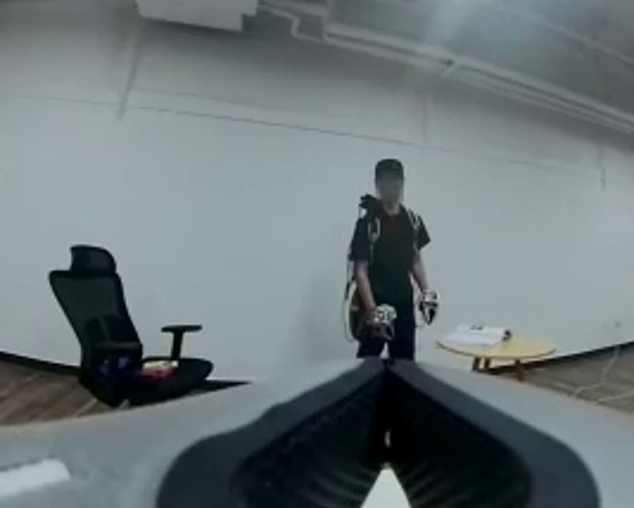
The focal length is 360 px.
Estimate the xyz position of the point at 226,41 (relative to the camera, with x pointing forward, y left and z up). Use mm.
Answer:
(2477, 748, 1585)

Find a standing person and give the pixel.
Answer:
(388,259)

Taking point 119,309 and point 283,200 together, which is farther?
point 283,200

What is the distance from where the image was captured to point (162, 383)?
5.228 ft

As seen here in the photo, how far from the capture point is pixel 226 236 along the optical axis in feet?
8.309

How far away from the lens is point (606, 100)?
2768 mm

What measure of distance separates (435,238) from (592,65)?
261.9 centimetres

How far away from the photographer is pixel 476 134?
273.4cm

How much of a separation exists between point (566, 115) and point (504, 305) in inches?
79.53

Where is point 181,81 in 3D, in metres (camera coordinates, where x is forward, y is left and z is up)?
(2.453, 1.039, 1.223)

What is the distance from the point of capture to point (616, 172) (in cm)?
290.8

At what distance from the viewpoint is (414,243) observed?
6.252 ft

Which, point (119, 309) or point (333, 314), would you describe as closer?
point (119, 309)

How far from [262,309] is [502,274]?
1937 mm

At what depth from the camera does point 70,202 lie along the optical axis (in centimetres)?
238.3

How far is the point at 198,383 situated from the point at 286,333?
91.7 centimetres

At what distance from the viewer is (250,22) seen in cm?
249.0
